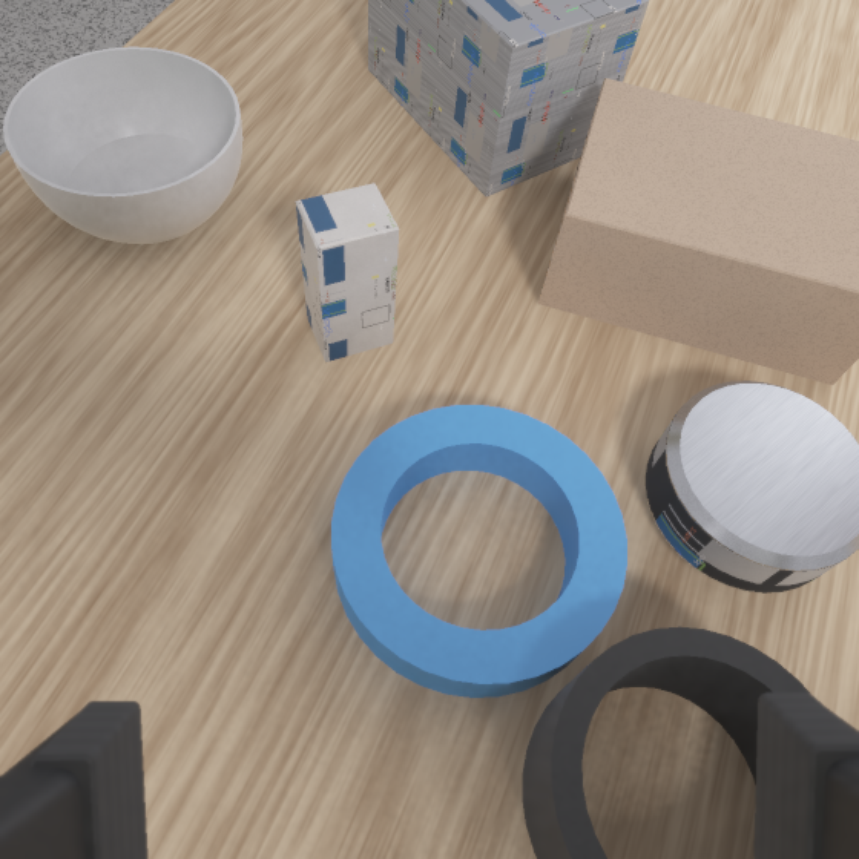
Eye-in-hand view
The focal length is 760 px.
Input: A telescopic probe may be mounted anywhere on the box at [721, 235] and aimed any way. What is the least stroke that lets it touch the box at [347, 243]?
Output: About 0.077 meters
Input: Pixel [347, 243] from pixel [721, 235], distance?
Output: About 0.162 meters
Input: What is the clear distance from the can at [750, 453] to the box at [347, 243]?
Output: About 0.128 meters
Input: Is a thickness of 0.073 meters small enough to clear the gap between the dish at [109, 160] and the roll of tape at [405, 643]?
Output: Yes
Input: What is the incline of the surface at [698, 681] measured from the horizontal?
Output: About 90°
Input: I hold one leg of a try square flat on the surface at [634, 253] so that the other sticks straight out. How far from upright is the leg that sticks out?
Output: About 90°
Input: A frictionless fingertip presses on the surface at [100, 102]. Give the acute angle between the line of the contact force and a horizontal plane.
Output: About 18°
